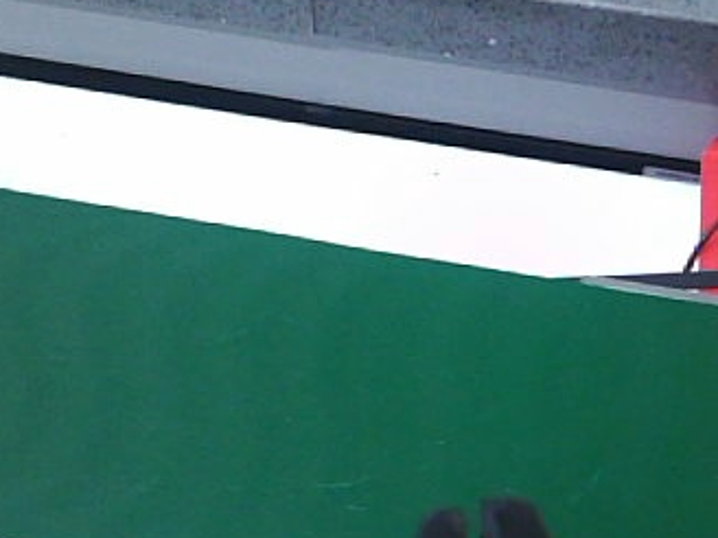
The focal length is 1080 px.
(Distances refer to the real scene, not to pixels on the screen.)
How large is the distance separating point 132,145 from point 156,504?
0.958 ft

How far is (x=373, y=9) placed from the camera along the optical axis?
0.523 metres

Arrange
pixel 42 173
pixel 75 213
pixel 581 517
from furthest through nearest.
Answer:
pixel 42 173 > pixel 75 213 > pixel 581 517

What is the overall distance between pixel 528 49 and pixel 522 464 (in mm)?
249

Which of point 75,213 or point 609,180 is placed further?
point 609,180

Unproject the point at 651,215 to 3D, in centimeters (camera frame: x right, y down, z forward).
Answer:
(14.5, -2.7, 52.7)

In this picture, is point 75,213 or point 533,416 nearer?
point 533,416

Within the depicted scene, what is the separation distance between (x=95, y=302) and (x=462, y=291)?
129 millimetres

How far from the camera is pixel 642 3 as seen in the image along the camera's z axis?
0.489 metres

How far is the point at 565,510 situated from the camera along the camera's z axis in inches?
12.56

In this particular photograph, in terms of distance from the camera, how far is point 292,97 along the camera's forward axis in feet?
1.941

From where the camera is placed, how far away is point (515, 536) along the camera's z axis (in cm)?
10.1

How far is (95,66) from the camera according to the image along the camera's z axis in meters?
0.616

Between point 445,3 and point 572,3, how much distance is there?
6.0 centimetres

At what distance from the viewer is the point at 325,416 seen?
1.143 ft

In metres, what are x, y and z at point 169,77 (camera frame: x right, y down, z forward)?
(-0.102, -0.104, 0.606)

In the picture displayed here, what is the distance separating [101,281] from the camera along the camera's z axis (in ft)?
1.309

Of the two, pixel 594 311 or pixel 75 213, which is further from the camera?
pixel 75 213

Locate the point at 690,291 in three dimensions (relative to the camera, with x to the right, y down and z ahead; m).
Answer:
(0.121, 0.008, 0.384)

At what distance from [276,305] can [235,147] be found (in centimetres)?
20.8

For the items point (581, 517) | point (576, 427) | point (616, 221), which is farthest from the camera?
point (616, 221)

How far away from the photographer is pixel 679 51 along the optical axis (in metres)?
0.491

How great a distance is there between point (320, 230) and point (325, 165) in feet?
0.168
